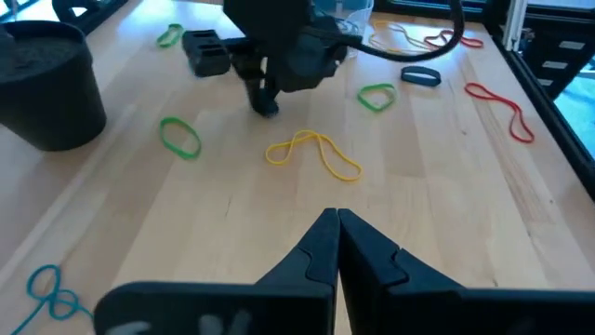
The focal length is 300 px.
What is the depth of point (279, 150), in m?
0.353
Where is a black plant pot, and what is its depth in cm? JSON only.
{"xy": [52, 112], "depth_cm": 29.1}
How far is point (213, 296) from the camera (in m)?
0.035
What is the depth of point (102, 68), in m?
0.437
